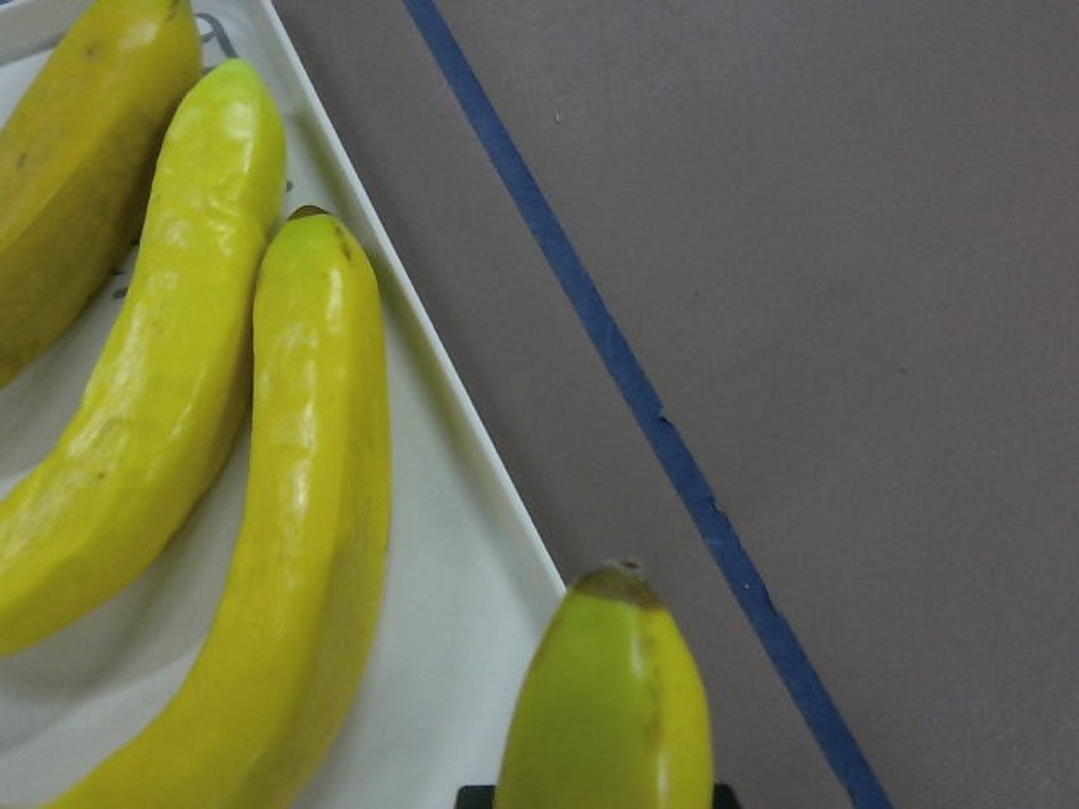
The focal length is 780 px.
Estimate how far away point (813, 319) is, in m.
0.257
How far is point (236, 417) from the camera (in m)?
0.222
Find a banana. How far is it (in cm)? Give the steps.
Pixel: (144, 445)
Endpoints: (44, 635), (278, 114)
Span in pixels = sqrt((278 - 44)^2 + (635 - 114)^2) = 571 px
Actual span: about 15.8 cm
Distance = focal length * actual span / span in pixels = 780 * 15.8 / 571 = 21.6 cm
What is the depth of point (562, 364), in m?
0.247
